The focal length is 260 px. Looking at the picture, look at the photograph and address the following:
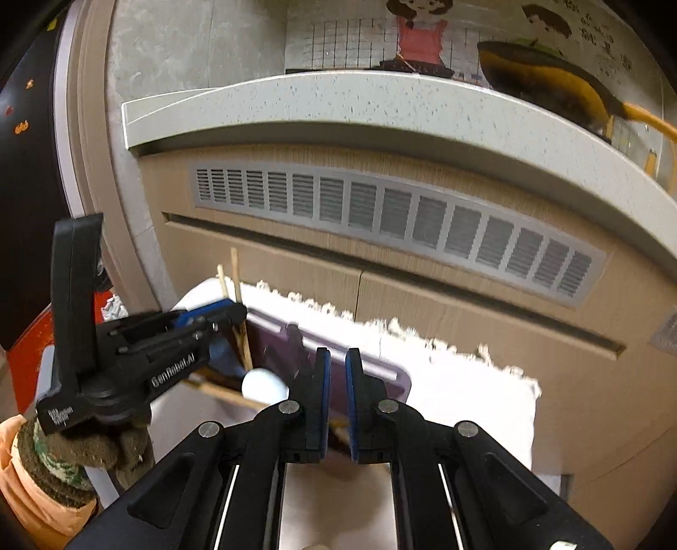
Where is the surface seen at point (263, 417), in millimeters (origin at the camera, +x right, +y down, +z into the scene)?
(-23, 41, 71)

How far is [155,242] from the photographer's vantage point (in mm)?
512

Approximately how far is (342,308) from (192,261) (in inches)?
13.53

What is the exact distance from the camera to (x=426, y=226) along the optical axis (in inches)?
10.31

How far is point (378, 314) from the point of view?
1.189ft

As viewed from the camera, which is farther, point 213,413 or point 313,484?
point 213,413

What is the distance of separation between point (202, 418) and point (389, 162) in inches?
14.12

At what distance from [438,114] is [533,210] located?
0.432 ft

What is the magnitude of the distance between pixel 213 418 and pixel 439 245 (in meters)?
0.331

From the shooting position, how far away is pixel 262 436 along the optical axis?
6.4 centimetres

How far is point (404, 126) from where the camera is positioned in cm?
19.1

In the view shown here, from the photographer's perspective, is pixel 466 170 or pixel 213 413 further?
pixel 213 413

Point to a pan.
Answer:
(550,81)

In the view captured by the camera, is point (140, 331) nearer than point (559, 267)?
Yes

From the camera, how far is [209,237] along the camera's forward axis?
0.423 metres

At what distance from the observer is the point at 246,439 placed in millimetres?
68

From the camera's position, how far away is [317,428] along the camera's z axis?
0.071 meters

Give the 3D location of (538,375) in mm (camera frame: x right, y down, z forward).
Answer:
(308, 137, 297)
